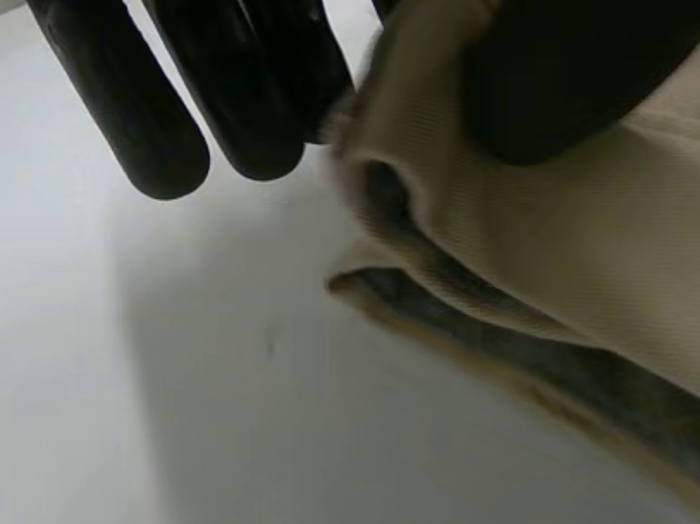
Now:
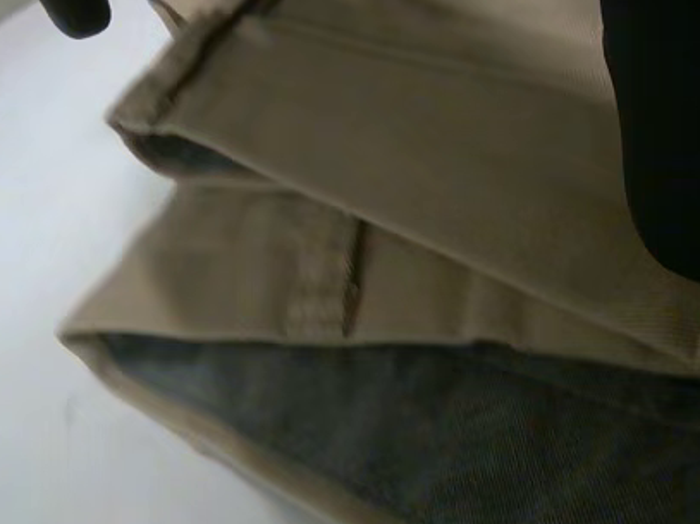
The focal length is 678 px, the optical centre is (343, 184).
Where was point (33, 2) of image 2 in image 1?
out of view
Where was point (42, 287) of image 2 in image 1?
[225, 203]
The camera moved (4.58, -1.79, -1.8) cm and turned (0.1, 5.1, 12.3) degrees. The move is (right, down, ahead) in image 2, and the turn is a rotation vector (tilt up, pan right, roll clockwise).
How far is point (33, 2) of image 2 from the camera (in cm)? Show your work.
In image 1: out of view, so can't triangulate
Estimated depth ≈ 59.2 cm
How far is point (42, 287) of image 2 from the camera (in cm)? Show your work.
In image 1: (225, 203)
Lens distortion: small
Corrected for the turn = (225, 203) rotated by (-0.1, -5.1, -12.3) degrees = (169, 236)
Disparity in x = 169 - 42 = 127 px
Pixels from centre = 169 - 343 = -174 px
Depth = (focal length * move right - pixels from centre * move ahead) / disparity = (678 * 4.58 - (-174) * (-1.8)) / 127 = (3105.24 - 313.2) / 127 = 2792.04 / 127 = 22.0 cm
